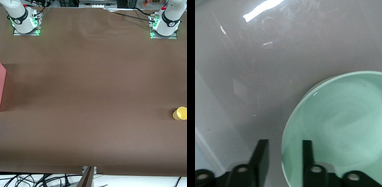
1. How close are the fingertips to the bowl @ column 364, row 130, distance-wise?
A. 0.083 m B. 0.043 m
A
